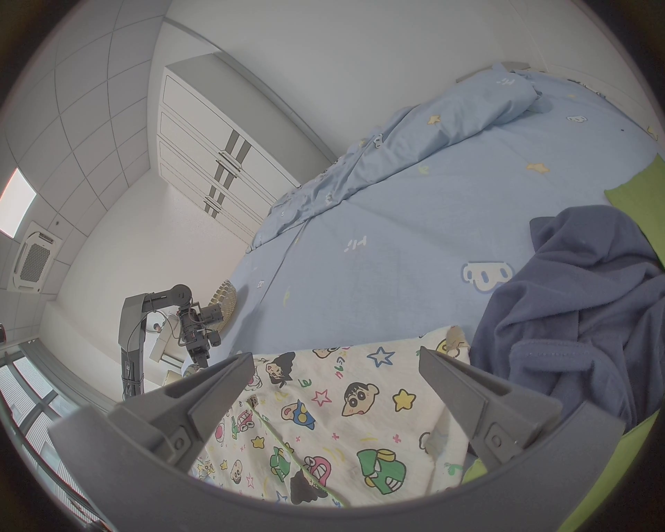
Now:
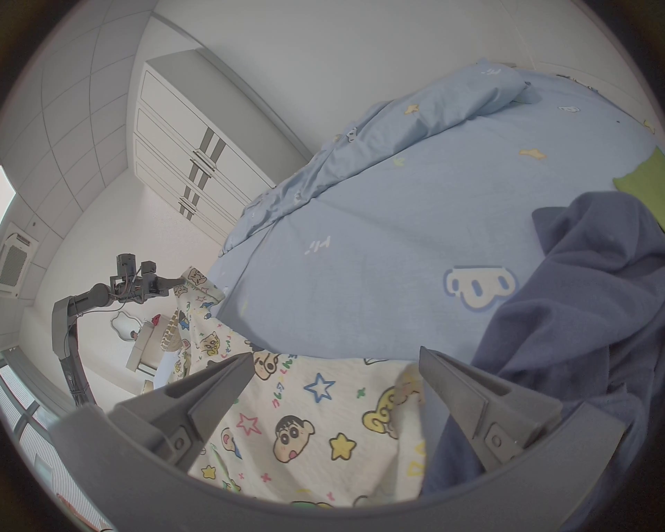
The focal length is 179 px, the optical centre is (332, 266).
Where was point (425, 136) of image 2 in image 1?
[447, 145]
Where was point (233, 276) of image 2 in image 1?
[268, 271]
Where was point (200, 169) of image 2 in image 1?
[225, 170]
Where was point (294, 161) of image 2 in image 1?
[318, 162]
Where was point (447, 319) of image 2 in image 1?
[463, 298]
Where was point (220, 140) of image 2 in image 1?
[246, 142]
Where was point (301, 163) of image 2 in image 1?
[324, 164]
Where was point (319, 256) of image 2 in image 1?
[358, 253]
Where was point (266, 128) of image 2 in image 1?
[288, 130]
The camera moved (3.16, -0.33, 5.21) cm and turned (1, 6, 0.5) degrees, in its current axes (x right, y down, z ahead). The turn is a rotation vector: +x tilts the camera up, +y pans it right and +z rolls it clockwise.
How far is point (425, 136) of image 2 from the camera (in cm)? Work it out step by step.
Same point in image 1: (447, 145)
Lens distortion: too large to triangulate
Estimated depth ≈ 29.3 cm
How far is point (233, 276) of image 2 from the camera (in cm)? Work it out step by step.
Same point in image 1: (268, 271)
Lens distortion: too large to triangulate
Estimated depth ≈ 54.6 cm
